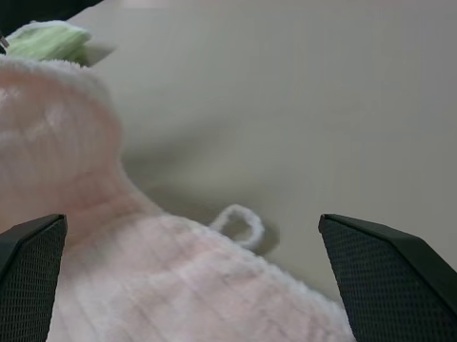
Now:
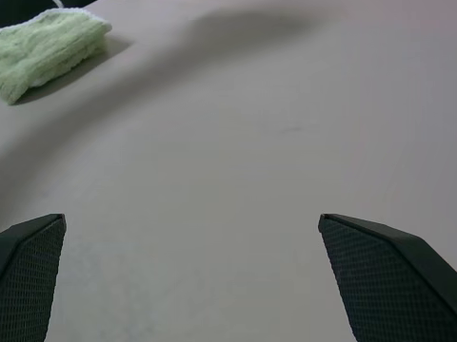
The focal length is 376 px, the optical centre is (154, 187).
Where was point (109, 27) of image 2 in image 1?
[88, 36]
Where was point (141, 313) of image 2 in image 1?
[143, 305]
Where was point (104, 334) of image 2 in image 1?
[106, 330]
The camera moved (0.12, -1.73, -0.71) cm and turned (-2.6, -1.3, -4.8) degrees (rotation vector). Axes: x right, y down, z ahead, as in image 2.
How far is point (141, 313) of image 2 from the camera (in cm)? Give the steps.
Same point in image 1: (143, 305)
Lens distortion: small
Without the rotation = (143, 305) rotated by (2.6, 1.3, 4.8) degrees = (143, 285)
Disparity in y = 285 - 313 = -28 px
Pixels from centre = 285 - 187 = 98 px
Depth = (focal length × move down - pixels from centre × move ahead) / disparity = (376 × (-1.73) - 98 × (-0.71)) / (-28) = (-650.48 - (-69.58)) / (-28) = -580.9 / (-28) = 20.7 cm
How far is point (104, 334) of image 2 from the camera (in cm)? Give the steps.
Same point in image 1: (106, 330)
Lens distortion: small
Without the rotation = (106, 330) rotated by (2.6, 1.3, 4.8) degrees = (104, 306)
Disparity in y = 306 - 334 = -28 px
Pixels from centre = 306 - 187 = 119 px
Depth = (focal length × move down - pixels from centre × move ahead) / disparity = (376 × (-1.73) - 119 × (-0.71)) / (-28) = (-650.48 - (-84.49)) / (-28) = -565.99 / (-28) = 20.2 cm
